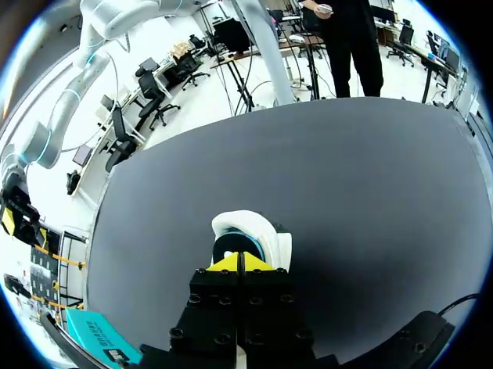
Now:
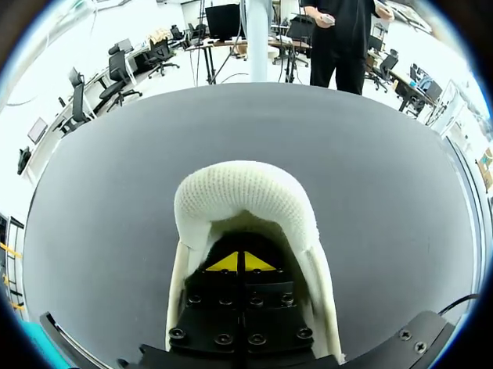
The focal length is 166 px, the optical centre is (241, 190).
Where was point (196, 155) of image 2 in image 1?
[230, 180]
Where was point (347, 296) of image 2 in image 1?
[323, 275]
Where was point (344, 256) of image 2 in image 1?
[322, 245]
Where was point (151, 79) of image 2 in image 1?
[185, 91]
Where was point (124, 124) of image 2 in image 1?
[175, 156]
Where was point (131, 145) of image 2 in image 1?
[185, 174]
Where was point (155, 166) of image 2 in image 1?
[205, 190]
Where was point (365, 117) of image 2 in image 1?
[366, 122]
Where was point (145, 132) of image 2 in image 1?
[193, 163]
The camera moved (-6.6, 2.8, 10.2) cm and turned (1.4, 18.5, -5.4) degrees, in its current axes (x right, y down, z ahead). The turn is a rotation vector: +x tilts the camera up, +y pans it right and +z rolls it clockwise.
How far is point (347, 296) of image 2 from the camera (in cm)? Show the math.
In image 1: (323, 275)
Lens distortion: too large to triangulate
Estimated depth ≈ 11.2 cm
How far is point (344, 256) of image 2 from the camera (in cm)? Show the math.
In image 1: (322, 245)
Lens distortion: too large to triangulate
Estimated depth ≈ 13.4 cm
